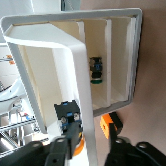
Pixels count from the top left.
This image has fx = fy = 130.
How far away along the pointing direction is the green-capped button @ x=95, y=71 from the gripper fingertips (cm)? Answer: Approx. 23.3 cm.
